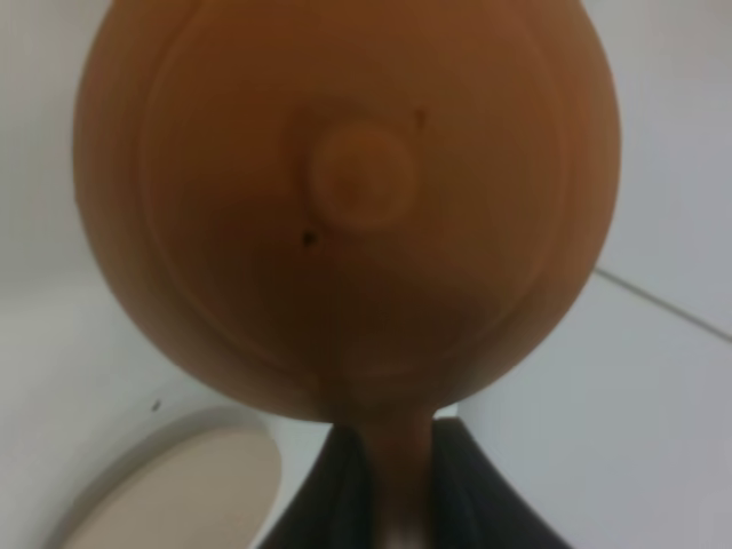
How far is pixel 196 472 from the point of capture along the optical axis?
26.3 cm

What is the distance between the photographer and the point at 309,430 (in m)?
0.322

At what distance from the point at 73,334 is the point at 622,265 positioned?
281 mm

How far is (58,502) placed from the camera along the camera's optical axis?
0.700 ft

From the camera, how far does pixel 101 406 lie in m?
0.209

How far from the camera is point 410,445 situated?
0.105 metres

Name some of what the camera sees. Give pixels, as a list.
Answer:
- brown teapot [344, 206]

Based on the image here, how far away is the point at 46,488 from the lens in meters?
0.206

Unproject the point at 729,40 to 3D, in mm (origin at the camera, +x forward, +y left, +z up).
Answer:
(294, -154, 101)

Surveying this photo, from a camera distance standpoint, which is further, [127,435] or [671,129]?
[671,129]

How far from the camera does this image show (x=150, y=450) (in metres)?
0.236

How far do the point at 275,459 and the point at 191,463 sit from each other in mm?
50

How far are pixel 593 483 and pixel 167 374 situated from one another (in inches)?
12.88

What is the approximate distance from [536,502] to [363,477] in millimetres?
430

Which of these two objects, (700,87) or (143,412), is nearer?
(143,412)

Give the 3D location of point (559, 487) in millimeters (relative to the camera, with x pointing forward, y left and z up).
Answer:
(474, -134, -143)

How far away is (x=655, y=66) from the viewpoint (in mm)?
315

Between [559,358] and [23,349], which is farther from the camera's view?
[559,358]
